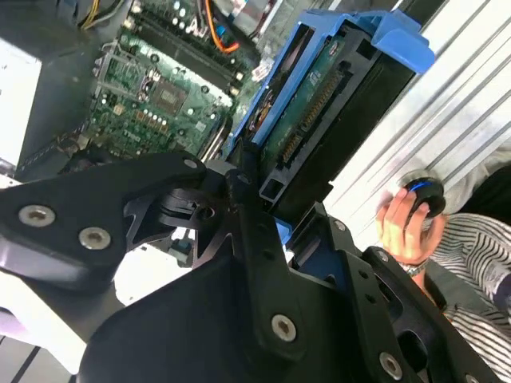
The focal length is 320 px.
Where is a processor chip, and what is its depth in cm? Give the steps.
Pixel: (169, 97)
Endpoints: (155, 90), (181, 104)
Size in pixels = √((181 - 155)² + (104 - 90)²) = 30 px
True size ≈ 4.0 cm
Distance from the camera = focal length · true size / size in pixels = 320 · 4.0 / 30 = 42.7 cm
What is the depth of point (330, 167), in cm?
12.7
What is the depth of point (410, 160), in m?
0.49
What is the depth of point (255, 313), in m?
0.06
